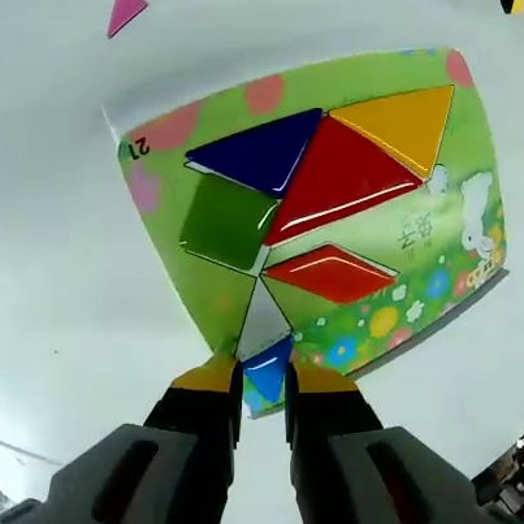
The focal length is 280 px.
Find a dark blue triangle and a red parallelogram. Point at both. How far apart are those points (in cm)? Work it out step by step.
Dark blue triangle: pixel (258, 152), depth ≈ 10.9 cm
Red parallelogram: pixel (329, 267), depth ≈ 12.5 cm
Gap across the image ≈ 5.9 cm
Depth gap = 12.5 − 10.9 = 1.6 cm
Total distance = √(gap across the image² + depth gap²) = √(5.9² + 1.6²) = 6.1 cm
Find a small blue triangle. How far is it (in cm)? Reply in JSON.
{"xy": [265, 376], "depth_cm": 12.1}
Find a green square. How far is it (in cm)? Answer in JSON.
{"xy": [230, 220], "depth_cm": 11.3}
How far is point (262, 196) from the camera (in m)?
0.113
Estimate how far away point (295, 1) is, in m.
0.118
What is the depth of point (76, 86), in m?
0.112
